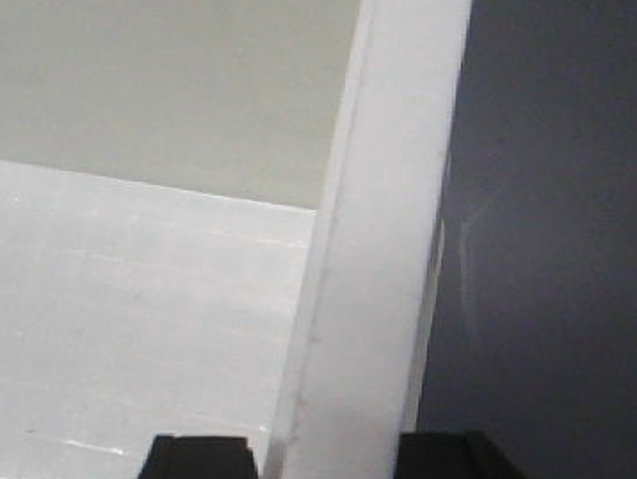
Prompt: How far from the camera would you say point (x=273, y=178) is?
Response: Approximately 34.0 centimeters.

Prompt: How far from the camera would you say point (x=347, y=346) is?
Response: Approximately 11.1 centimeters.

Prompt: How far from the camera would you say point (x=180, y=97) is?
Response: Approximately 29.1 centimeters.

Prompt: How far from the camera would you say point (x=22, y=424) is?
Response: Approximately 34.0 centimeters.

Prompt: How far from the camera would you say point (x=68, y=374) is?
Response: Approximately 34.4 centimeters.

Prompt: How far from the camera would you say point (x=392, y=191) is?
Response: Approximately 11.7 centimeters.

